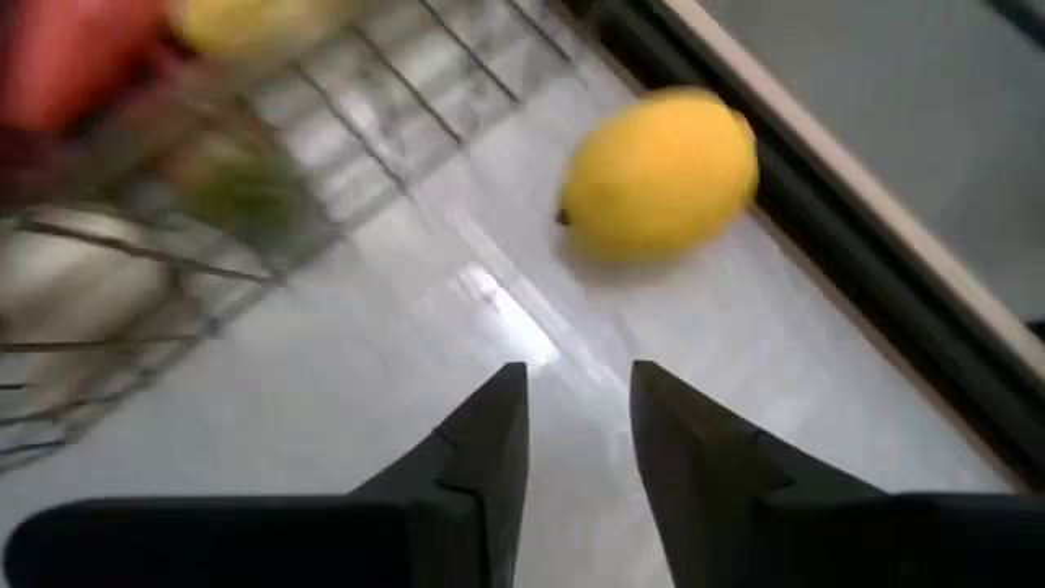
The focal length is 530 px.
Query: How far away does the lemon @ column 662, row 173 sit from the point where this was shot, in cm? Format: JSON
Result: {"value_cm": 17.7}
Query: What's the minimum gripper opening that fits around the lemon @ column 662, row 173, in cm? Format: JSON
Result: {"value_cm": 7.2}
